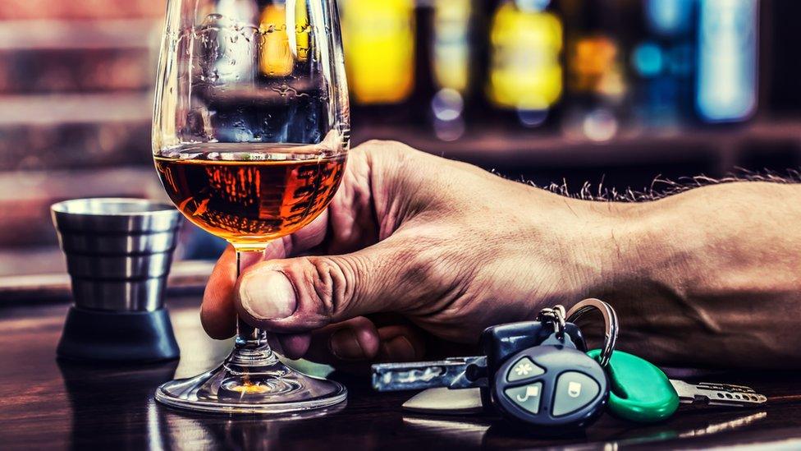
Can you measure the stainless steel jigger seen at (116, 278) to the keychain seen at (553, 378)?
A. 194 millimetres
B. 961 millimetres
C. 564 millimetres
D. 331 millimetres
A.
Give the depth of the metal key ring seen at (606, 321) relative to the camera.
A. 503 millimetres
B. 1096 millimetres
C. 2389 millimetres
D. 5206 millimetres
A.
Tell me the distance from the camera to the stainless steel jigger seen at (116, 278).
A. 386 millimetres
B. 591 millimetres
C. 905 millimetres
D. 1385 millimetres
B.
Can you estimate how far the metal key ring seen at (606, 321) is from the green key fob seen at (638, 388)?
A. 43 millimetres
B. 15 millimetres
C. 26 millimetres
C.
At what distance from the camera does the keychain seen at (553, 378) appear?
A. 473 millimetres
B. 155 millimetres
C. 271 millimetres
A.
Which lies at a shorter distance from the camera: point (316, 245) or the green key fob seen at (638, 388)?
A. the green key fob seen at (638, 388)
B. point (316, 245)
A.
